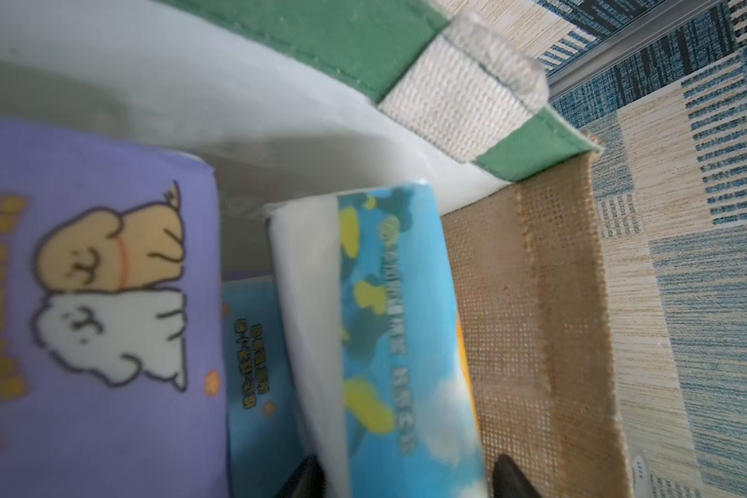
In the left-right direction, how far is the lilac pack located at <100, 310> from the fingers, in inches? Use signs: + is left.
2

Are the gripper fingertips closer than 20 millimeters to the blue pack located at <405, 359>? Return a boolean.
False

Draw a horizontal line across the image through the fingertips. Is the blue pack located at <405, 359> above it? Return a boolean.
True

